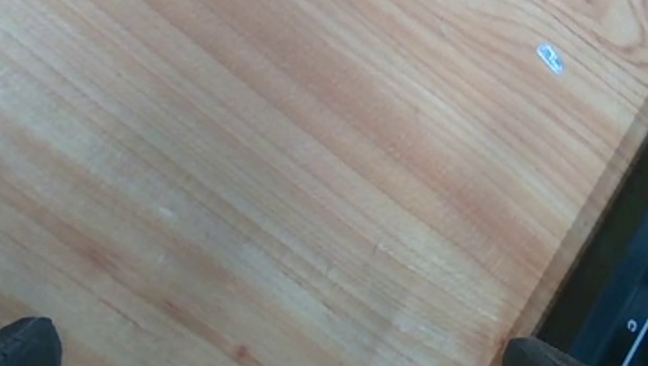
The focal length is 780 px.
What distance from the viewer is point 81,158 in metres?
0.153

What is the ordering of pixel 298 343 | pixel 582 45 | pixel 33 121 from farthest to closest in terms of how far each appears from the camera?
pixel 582 45 → pixel 298 343 → pixel 33 121

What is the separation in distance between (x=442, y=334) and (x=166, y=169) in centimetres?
7.7

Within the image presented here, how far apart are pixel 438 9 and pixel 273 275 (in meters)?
0.074

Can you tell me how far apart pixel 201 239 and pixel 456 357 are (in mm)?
69

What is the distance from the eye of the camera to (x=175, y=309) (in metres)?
0.159

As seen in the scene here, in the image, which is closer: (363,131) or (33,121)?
(33,121)

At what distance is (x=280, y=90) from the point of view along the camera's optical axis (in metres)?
0.171

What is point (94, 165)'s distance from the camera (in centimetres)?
15.4

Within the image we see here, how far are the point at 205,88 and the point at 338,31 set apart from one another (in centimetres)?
3.4

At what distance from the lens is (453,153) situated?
18.8 cm

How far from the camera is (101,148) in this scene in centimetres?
15.4

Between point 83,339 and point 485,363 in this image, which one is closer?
point 83,339

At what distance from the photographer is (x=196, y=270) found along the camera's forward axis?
161 mm

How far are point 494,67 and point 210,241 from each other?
0.083 metres

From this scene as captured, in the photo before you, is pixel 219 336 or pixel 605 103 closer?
pixel 219 336

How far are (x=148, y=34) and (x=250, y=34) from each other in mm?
22

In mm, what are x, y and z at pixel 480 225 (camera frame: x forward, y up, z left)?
(191, -11, -38)

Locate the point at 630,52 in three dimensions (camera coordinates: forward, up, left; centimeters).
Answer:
(21.2, 3.4, -8.1)

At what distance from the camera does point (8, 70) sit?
148mm

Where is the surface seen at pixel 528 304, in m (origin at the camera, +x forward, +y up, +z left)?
(0.195, -0.031, -0.051)

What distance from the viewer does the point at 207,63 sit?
16.5 cm

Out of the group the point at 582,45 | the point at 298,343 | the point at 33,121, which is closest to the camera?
the point at 33,121
